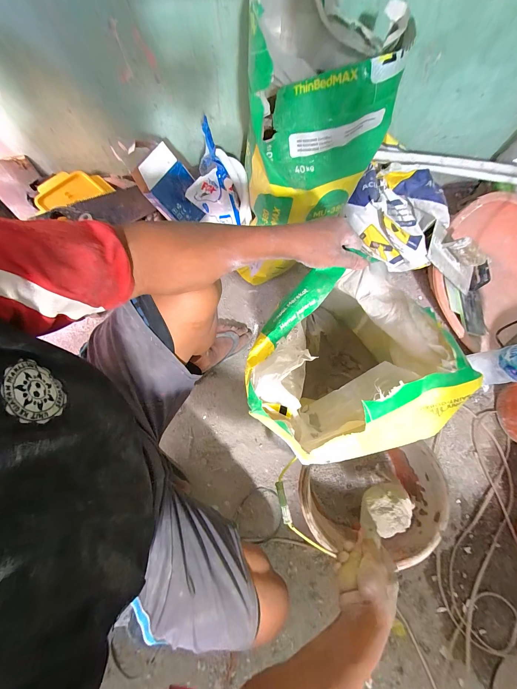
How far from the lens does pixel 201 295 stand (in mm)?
381

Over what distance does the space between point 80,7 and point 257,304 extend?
0.685 meters

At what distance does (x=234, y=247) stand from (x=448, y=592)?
0.940 meters

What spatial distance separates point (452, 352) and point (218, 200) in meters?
0.588

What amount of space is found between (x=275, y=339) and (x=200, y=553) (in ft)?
1.318

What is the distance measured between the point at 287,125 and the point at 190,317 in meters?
0.403

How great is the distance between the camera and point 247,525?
686 millimetres

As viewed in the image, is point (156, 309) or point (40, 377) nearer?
point (40, 377)

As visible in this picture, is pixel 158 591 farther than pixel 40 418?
Yes

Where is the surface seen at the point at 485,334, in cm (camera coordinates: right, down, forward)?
(67.2, -3.0, 78.1)

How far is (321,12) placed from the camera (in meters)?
0.438

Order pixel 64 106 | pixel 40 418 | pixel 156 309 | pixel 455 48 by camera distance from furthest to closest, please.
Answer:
pixel 64 106
pixel 455 48
pixel 156 309
pixel 40 418

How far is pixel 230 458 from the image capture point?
0.724 metres

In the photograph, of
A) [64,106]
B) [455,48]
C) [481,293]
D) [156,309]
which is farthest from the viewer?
[481,293]

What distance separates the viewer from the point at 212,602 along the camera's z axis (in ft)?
1.399

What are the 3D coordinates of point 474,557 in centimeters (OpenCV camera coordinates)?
(54.0, 53.3, 66.1)

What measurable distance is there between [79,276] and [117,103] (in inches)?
26.22

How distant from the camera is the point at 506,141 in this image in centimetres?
74.2

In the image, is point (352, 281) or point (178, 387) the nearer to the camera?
point (352, 281)

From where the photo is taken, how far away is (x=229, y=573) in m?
0.473

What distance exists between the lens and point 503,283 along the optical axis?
0.848 meters

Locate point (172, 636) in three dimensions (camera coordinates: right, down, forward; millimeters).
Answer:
(-134, 454, 410)

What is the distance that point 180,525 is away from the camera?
469mm
